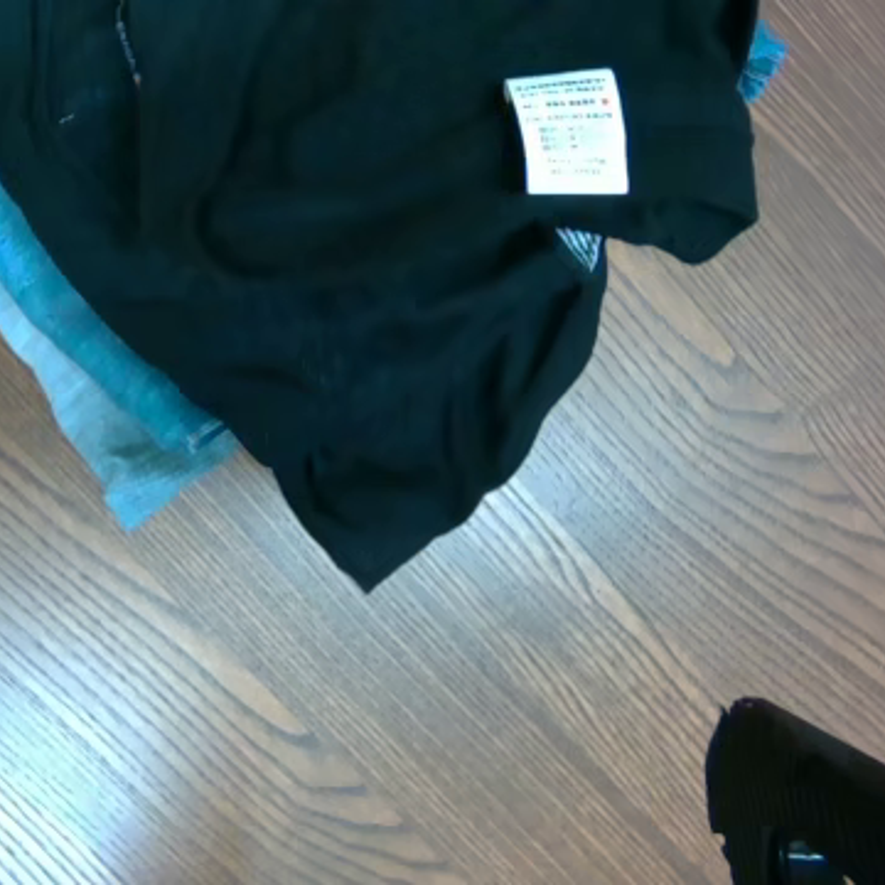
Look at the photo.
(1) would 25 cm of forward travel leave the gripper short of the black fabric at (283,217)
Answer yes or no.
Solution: no
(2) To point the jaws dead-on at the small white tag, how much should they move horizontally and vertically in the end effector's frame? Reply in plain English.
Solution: Needs 5.4 cm to the right and 6.2 cm up to point at the small white tag.
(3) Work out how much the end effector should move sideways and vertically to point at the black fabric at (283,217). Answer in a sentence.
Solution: Move 1.4 cm to the left and 3.5 cm up to align with the black fabric at (283,217).
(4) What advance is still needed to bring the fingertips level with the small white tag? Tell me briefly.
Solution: I'd say 13.4 cm.
